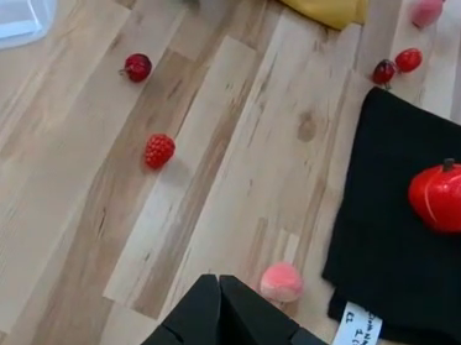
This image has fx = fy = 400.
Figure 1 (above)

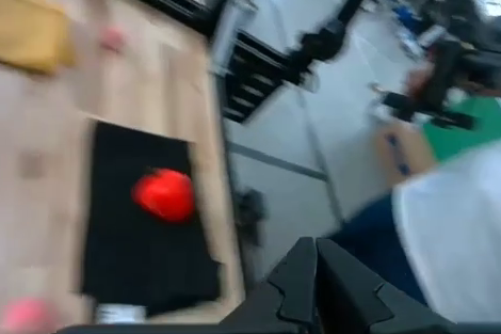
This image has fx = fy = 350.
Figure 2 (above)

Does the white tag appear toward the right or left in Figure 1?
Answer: right
